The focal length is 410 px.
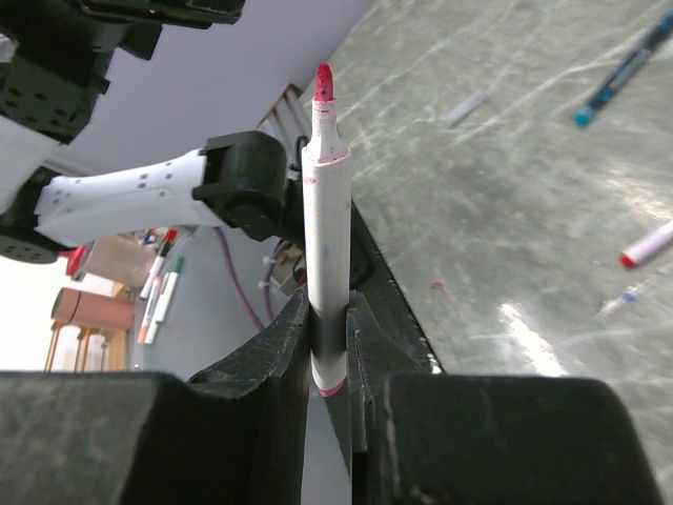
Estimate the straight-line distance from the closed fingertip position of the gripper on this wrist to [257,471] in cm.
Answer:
8.5

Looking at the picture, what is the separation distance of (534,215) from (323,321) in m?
0.235

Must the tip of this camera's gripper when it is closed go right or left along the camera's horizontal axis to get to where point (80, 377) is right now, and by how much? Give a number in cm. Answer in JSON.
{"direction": "left", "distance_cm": 1.7}

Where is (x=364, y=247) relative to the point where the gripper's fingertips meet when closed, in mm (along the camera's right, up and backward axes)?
(26, 21, -270)

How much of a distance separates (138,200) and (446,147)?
11.15 inches

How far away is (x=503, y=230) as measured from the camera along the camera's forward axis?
1.046 feet

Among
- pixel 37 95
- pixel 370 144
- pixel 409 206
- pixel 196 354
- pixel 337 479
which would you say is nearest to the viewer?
pixel 37 95

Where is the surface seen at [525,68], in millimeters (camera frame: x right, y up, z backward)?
(155, 156, -352)

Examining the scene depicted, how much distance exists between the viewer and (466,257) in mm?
334

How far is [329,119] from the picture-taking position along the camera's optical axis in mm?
95

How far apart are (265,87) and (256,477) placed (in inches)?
25.55

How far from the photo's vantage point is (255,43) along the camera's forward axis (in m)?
0.588

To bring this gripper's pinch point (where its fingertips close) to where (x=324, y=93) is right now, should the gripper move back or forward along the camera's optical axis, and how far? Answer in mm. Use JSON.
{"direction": "back", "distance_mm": 56}

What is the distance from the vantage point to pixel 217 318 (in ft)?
1.920

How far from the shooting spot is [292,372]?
89 millimetres

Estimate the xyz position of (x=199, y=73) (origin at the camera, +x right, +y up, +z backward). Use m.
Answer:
(-0.210, 0.256, -0.593)

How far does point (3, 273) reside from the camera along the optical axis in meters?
2.174

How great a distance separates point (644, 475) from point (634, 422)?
0.252m

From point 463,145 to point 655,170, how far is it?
0.501 feet

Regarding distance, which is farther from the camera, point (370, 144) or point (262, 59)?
point (262, 59)

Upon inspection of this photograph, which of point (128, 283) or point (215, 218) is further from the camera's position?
point (128, 283)

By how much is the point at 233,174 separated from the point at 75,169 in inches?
17.23

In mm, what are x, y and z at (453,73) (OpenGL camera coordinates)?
(109, 177, -411)

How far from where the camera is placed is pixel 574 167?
11.58 inches

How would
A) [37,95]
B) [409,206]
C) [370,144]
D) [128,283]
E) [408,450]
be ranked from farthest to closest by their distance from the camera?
[128,283], [370,144], [409,206], [37,95], [408,450]

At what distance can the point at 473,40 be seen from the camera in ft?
1.330
